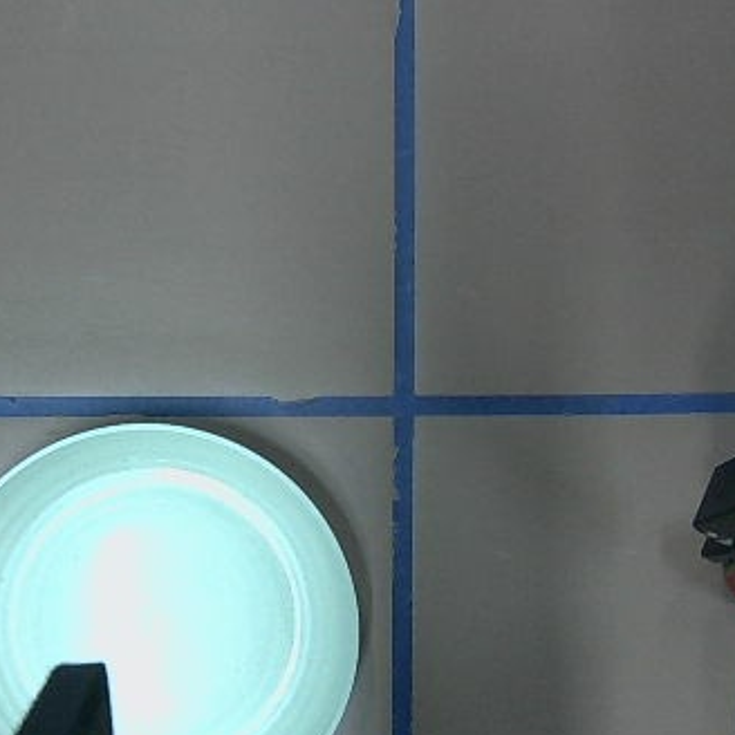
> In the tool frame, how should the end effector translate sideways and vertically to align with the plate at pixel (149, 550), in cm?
11.5 cm left / 8.4 cm down.
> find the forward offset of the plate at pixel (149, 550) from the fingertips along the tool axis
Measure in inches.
13.0 in.
